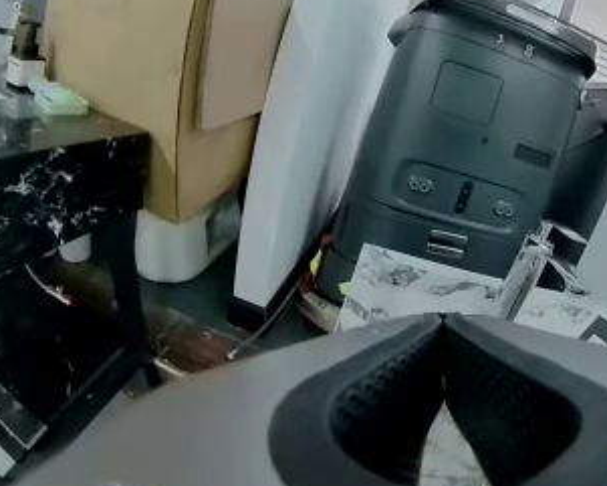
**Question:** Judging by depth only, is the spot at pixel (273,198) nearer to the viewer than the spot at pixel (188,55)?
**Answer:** nope

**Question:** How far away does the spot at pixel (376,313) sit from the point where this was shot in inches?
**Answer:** 15.7 inches

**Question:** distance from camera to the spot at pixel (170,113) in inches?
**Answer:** 20.5 inches

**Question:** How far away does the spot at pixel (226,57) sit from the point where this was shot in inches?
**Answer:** 19.3 inches

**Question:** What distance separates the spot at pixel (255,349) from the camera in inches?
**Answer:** 35.7 inches

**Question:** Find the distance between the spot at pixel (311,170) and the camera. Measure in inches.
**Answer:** 34.6 inches

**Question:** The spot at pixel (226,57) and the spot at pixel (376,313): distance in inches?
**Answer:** 18.5 inches

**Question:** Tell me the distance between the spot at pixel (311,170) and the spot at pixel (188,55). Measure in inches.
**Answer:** 19.0 inches

